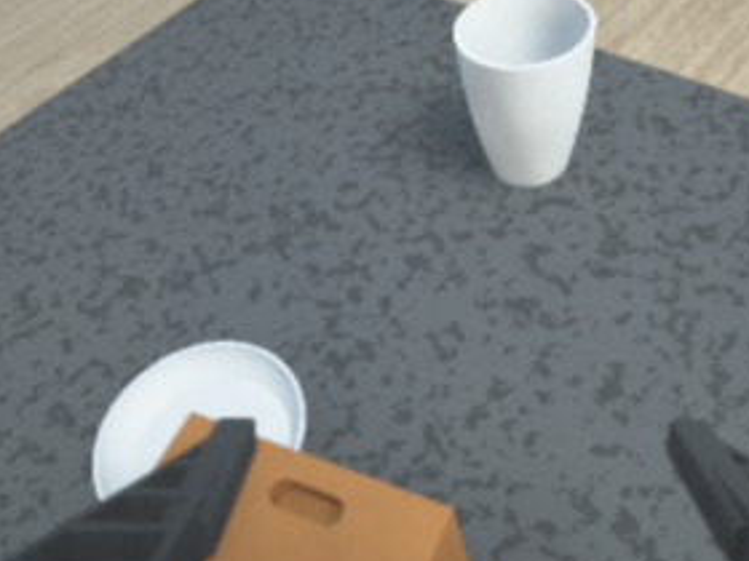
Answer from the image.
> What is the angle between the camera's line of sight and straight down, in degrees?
40
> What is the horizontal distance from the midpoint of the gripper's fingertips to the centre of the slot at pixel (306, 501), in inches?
1.3
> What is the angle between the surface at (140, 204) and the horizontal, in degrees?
0
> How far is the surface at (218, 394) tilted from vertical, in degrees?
89
